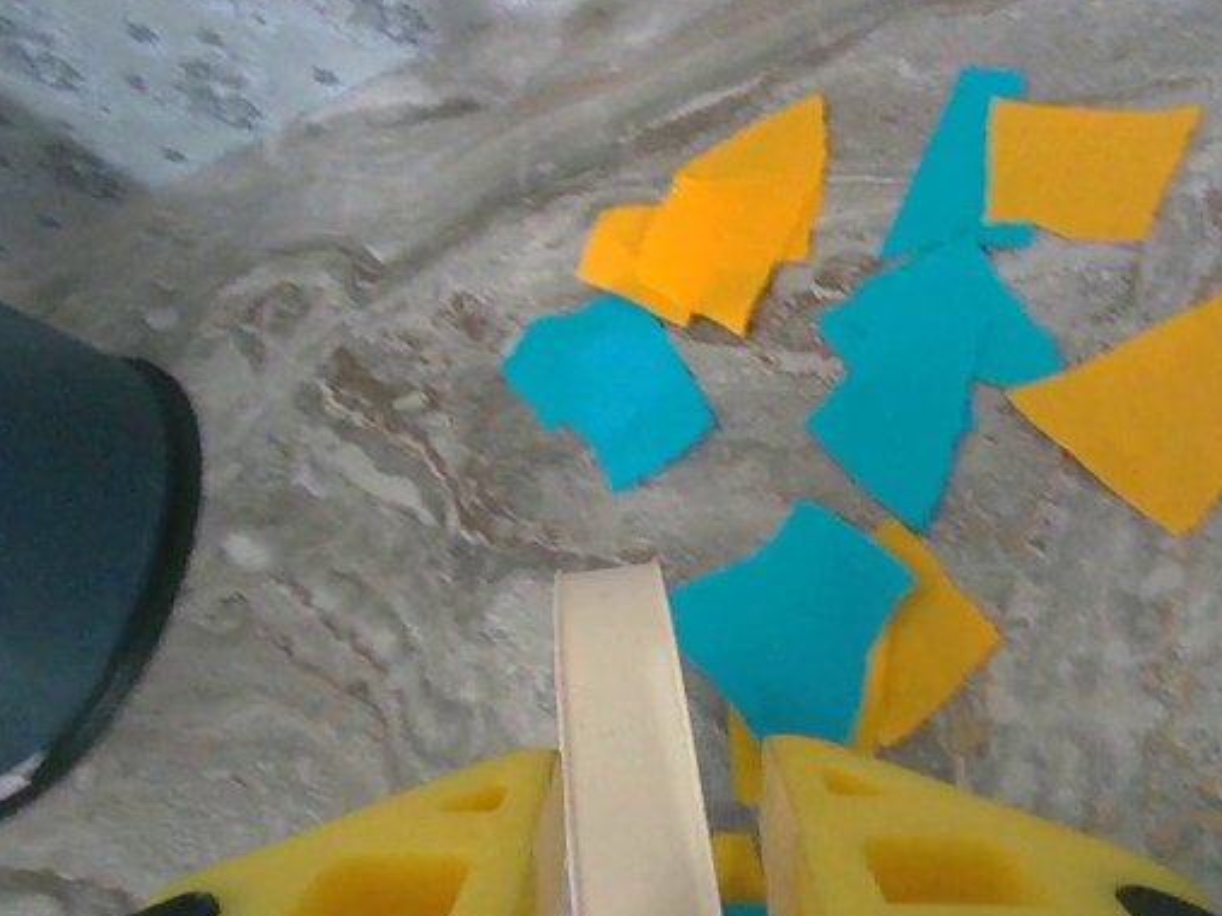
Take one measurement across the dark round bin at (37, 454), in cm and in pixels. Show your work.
Real size ≈ 19.8 cm
Edge pixels: (39, 324), (39, 791)
Apparent size = 791 − 324 = 467 px
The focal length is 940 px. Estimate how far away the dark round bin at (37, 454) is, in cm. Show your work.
Depth = focal length × real size / apparent size = 940 × 19.8 / 467 = 39.9 cm
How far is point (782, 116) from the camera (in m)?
0.345
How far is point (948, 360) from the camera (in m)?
0.277
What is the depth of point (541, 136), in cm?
41.0
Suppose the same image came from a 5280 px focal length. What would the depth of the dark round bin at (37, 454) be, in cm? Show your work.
Depth = focal length × real size / apparent size = 5280 × 19.8 / 467 = 223.9 cm
